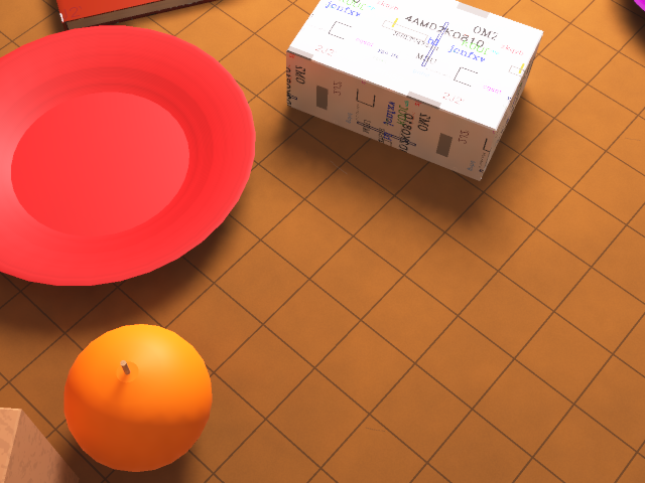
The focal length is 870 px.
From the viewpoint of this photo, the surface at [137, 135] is 50.5 cm away.
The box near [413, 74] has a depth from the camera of 47.4 cm.
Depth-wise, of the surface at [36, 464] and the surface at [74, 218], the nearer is the surface at [36, 464].
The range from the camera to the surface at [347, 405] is 42.9 cm.
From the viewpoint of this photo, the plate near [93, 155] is 49.7 cm away.
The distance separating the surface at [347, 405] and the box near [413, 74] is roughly 18.2 cm.
